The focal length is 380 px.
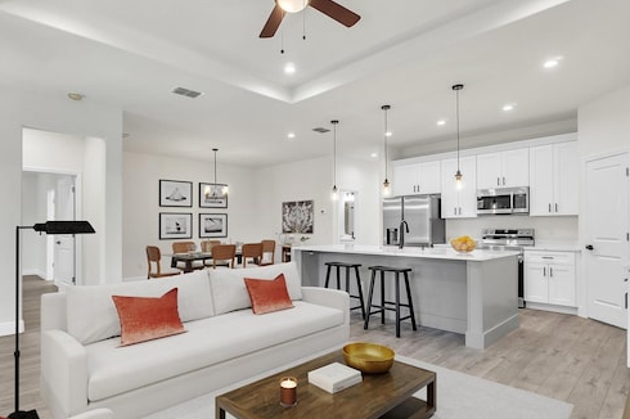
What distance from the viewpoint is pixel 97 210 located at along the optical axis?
519cm

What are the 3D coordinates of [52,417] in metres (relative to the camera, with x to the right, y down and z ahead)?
(-1.69, 1.33, 2.26)

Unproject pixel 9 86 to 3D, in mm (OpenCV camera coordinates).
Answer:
(-3456, -1382, 4166)

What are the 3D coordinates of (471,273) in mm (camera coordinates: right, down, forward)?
(1580, 659, 3953)

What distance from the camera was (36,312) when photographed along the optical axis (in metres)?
4.98

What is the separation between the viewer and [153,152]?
26.2 feet

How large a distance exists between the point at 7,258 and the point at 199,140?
365cm

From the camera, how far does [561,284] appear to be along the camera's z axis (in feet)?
17.8

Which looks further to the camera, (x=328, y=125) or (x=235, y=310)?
(x=328, y=125)

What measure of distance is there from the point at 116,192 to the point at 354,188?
4.98 m

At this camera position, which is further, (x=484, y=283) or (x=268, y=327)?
(x=484, y=283)

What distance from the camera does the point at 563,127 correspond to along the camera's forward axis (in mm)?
6217

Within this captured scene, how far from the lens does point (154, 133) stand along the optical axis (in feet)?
20.9

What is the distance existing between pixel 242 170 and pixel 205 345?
7594mm

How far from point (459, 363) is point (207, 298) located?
2313 millimetres

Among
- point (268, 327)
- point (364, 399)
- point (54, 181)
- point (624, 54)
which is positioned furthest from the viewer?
point (54, 181)

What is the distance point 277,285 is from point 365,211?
5.28m

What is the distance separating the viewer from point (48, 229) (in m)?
2.04

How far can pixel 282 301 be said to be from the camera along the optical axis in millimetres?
3551

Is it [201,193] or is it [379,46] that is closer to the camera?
[379,46]

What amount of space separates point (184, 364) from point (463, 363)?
243 centimetres

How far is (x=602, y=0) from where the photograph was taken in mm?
2931

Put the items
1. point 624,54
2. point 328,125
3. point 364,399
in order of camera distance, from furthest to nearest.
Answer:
point 328,125 → point 624,54 → point 364,399
